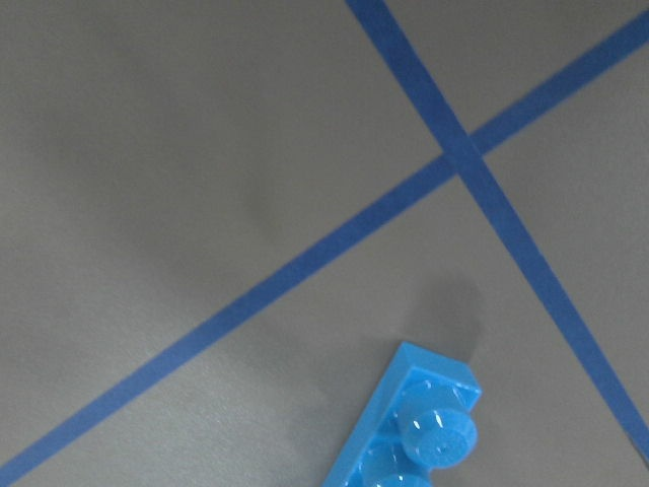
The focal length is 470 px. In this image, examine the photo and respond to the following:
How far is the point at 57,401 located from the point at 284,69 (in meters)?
0.170

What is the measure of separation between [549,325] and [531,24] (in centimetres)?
11.7

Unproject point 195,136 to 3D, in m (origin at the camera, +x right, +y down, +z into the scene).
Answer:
(-0.048, -0.040, 0.173)

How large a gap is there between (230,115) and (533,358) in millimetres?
158

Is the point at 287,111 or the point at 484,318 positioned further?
the point at 484,318

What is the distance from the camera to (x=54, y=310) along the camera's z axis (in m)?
0.193

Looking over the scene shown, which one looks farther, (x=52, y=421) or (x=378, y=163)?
(x=52, y=421)

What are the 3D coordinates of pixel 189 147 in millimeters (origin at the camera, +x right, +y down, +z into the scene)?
(-50, -37, 175)

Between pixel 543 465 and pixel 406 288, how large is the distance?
0.369 feet

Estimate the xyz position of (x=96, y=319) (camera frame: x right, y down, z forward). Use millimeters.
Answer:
(-94, 30, 195)

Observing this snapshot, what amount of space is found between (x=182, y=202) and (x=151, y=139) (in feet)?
0.083

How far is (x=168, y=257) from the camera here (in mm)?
187

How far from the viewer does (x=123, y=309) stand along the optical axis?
0.194 m

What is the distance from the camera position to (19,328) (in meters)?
0.195

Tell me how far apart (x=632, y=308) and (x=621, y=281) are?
1.4cm

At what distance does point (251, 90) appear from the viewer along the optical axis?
0.554 feet

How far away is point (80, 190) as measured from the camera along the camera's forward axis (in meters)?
0.179

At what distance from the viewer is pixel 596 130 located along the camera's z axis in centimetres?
17.5

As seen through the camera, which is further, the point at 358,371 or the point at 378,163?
the point at 358,371

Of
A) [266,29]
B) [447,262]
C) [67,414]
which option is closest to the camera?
[266,29]

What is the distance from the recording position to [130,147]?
0.175 meters

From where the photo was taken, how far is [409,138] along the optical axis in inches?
6.87

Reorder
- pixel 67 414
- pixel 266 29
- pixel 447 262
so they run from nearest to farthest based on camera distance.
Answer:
pixel 266 29 < pixel 447 262 < pixel 67 414
